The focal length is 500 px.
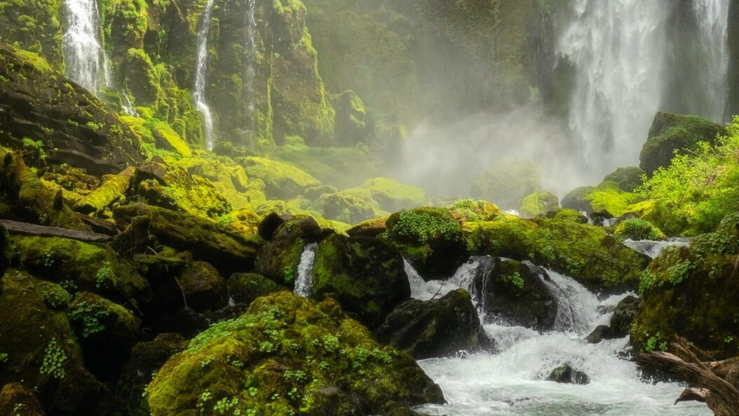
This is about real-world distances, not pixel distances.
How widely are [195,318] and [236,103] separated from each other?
37522mm

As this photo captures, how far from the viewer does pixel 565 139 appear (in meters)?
47.5

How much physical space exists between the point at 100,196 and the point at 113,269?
24.6ft

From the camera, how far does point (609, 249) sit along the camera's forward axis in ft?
48.6

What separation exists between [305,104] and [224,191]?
20265mm

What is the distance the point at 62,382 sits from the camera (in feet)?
23.6

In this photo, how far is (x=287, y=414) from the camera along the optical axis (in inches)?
262

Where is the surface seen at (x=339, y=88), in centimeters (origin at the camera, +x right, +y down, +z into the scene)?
(-336, -1342, 5651)

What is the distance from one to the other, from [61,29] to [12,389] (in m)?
34.3

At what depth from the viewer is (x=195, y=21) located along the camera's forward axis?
1716 inches

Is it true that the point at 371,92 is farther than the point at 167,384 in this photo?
Yes

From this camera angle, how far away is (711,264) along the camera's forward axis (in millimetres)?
8722

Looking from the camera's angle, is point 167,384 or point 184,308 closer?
point 167,384

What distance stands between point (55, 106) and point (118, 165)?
3201 millimetres

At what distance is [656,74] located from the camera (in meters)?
39.2

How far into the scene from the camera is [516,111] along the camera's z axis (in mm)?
52825

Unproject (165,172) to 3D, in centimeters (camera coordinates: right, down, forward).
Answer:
(-728, -127, 1828)

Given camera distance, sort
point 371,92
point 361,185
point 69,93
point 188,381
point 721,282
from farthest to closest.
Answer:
1. point 371,92
2. point 361,185
3. point 69,93
4. point 721,282
5. point 188,381

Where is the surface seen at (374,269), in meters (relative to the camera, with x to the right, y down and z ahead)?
(0.14, 1.54, 12.35)

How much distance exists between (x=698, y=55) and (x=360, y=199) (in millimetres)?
26282

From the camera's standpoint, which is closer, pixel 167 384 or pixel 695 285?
pixel 167 384

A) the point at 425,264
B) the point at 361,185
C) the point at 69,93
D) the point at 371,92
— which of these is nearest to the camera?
the point at 425,264

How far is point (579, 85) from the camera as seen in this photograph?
45451mm
